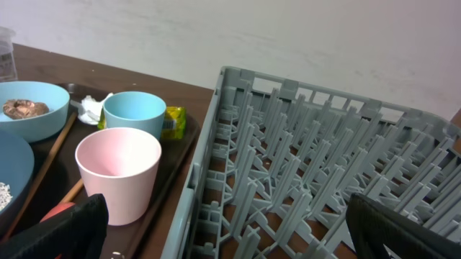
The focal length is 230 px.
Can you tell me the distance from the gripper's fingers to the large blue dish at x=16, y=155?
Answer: About 283 mm
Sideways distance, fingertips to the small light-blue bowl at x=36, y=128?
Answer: Left: 260 mm
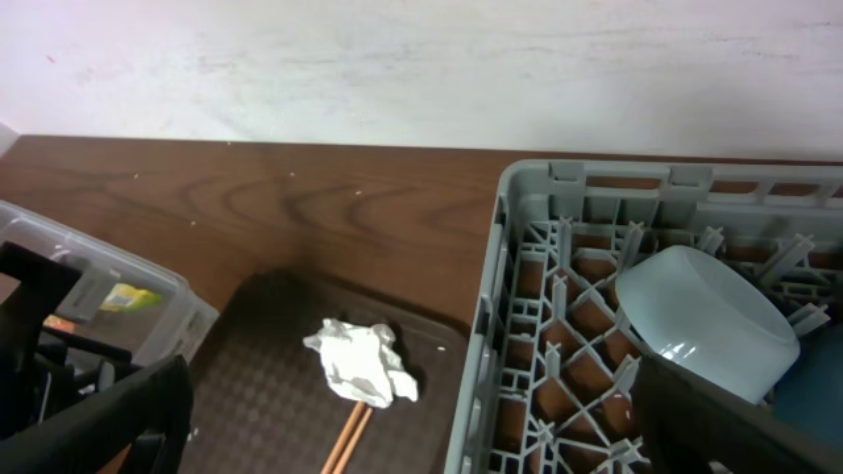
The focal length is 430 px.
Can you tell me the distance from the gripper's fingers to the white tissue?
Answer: About 334 mm
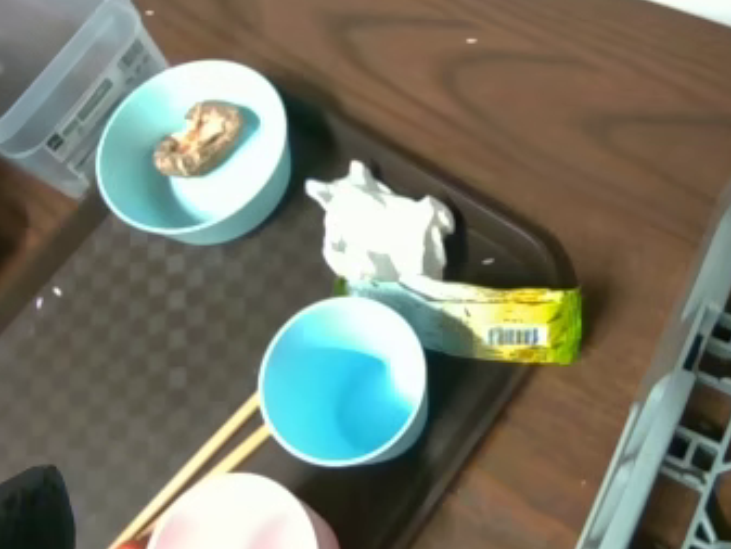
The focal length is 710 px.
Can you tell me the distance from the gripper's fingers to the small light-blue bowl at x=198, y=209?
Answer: About 405 mm
